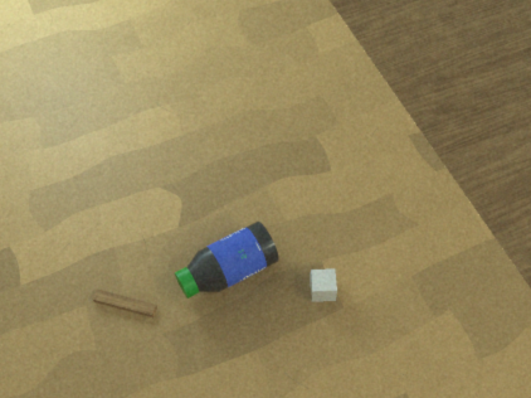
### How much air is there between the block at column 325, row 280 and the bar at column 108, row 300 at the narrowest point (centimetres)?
16.2 cm

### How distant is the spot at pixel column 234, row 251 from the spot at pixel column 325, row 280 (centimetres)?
9.8 cm

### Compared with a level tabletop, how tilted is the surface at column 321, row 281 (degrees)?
0 deg

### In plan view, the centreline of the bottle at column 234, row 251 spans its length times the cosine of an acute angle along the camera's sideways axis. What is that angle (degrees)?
30 deg

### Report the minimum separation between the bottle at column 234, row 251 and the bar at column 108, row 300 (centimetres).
3.0 cm

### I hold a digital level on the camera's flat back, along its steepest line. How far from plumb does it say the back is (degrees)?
56 deg

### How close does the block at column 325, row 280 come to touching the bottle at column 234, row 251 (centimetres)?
3.6 cm

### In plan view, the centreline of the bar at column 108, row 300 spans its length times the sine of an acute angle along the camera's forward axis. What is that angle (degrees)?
17 deg

